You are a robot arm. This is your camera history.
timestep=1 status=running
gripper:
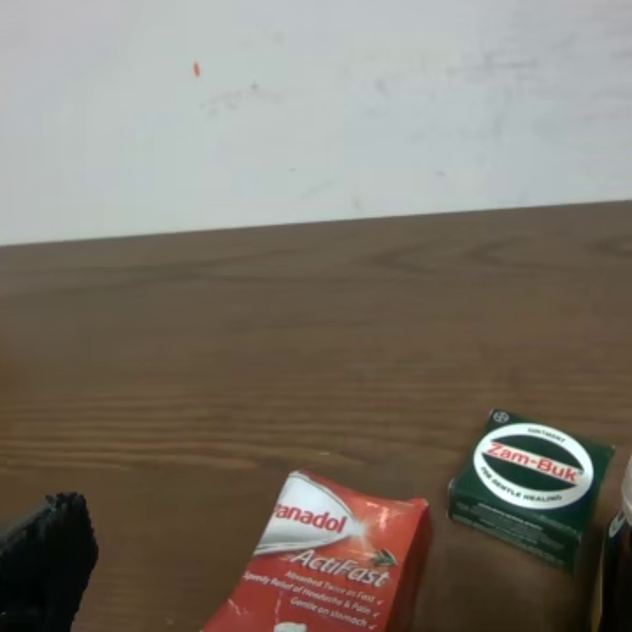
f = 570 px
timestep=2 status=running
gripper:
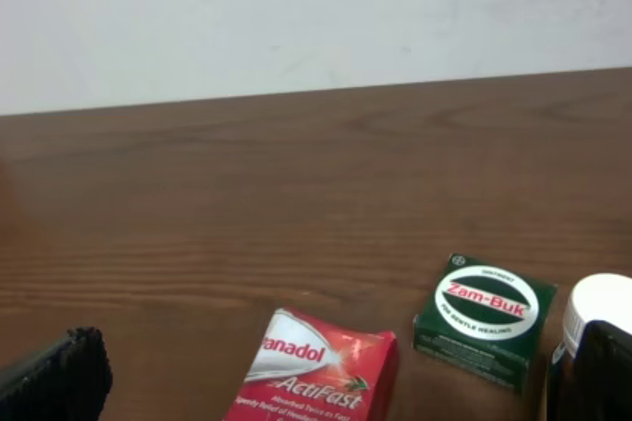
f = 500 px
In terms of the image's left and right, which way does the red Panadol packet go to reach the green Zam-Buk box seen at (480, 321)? Right.
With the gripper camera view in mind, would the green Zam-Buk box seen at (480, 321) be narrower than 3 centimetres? Nope.
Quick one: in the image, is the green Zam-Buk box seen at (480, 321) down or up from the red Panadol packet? Up.
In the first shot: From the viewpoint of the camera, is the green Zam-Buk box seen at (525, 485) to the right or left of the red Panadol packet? Right.
